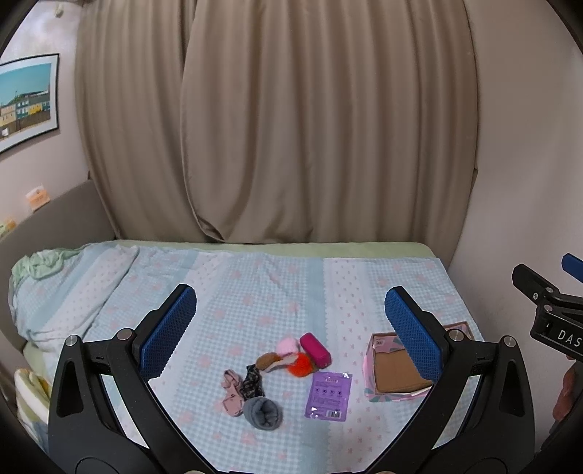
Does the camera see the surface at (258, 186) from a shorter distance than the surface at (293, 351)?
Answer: Nope.
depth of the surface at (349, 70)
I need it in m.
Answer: 0.733
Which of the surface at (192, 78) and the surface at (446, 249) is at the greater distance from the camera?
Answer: surface at (446, 249)
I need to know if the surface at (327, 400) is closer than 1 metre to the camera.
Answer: Yep.
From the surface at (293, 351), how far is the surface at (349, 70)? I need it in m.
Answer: 1.054
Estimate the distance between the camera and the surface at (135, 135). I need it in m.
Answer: 0.832
